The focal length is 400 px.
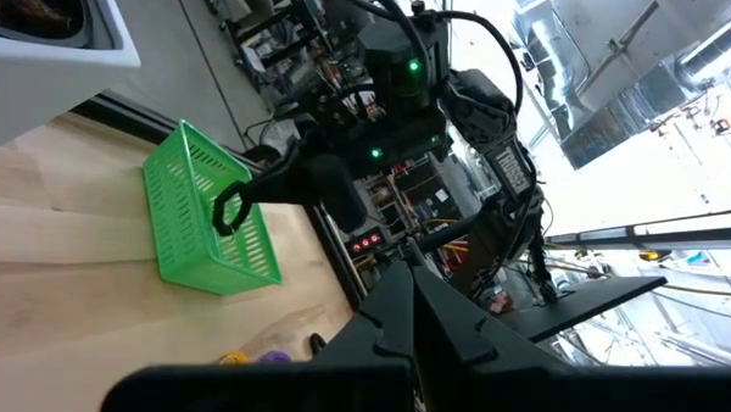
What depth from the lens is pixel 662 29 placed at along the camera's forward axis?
2.203 meters

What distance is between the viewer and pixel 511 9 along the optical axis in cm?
327.7

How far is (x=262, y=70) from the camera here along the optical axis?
3458mm

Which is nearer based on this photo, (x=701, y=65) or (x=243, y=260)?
(x=243, y=260)

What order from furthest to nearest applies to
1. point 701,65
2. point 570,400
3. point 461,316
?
point 701,65 > point 461,316 > point 570,400

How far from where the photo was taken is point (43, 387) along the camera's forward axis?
7.27 inches

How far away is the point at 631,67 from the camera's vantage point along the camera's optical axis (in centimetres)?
250.2

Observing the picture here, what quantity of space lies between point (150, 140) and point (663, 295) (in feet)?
13.050

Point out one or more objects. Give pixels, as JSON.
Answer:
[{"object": "basket", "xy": [205, 222]}]

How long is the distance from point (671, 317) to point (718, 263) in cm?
78.0

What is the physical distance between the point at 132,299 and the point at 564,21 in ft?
11.338

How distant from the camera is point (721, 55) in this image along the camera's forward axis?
1871 mm

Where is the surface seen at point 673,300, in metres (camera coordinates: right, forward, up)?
(2.539, 3.120, -0.778)

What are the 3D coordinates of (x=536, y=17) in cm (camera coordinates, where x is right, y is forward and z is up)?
(137.1, 311.4, 150.6)

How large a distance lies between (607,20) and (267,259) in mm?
2974

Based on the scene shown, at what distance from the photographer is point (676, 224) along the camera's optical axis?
2494mm

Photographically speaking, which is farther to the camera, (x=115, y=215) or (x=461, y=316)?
(x=115, y=215)

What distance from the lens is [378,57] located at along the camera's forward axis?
1.045 feet
